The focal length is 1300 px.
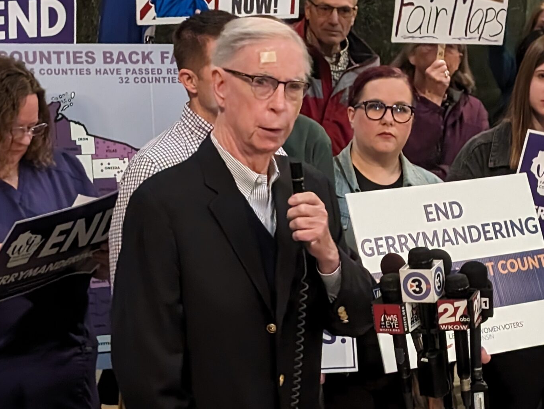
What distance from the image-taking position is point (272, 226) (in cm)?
310

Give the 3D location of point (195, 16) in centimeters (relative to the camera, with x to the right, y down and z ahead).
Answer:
(-26, -63, 434)

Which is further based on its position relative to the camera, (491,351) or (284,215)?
(491,351)

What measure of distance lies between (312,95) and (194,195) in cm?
288

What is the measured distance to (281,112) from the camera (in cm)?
299

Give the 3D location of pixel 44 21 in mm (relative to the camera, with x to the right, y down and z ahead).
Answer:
(-953, -767, 5496)

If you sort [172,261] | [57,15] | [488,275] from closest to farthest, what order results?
[172,261]
[488,275]
[57,15]

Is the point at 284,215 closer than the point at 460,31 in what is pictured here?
Yes

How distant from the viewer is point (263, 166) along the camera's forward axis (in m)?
3.09

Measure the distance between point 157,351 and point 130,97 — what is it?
2.23m

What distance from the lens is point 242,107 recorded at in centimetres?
300

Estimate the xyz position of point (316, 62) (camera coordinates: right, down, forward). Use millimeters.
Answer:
(204, -646, 5917)

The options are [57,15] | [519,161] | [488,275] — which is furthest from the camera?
[57,15]

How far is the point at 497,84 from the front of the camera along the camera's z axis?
772 centimetres

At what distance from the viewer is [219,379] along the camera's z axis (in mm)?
2996

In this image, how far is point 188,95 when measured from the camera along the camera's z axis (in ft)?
16.3

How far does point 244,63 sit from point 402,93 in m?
1.26

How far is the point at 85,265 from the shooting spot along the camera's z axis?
3.90m

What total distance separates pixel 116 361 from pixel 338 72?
3213 mm

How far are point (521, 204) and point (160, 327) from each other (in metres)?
1.54

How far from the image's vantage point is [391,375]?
4.16m

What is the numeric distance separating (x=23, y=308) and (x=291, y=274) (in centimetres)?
112

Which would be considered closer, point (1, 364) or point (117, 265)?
point (117, 265)
